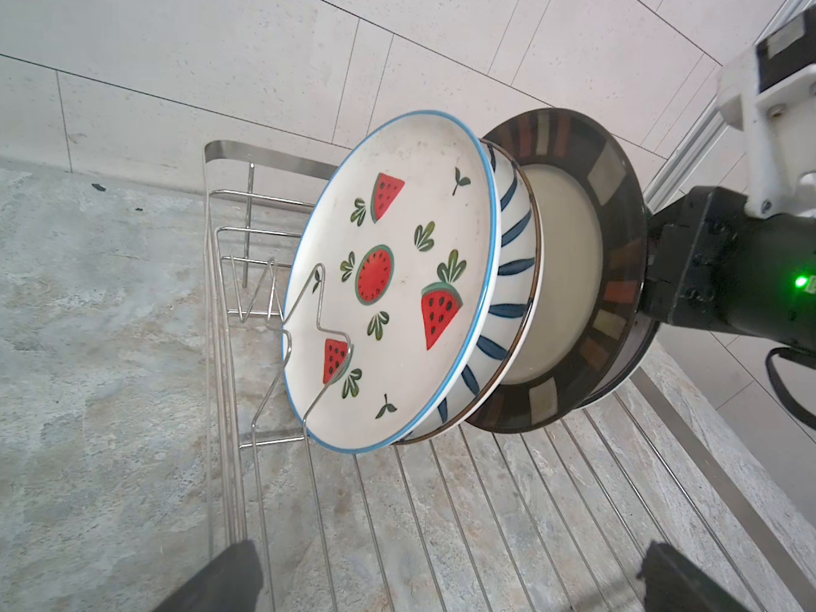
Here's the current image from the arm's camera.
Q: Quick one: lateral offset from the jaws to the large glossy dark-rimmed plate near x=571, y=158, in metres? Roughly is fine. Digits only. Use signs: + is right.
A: +0.09
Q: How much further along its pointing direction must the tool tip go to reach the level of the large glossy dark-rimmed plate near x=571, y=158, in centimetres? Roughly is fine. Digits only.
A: 23
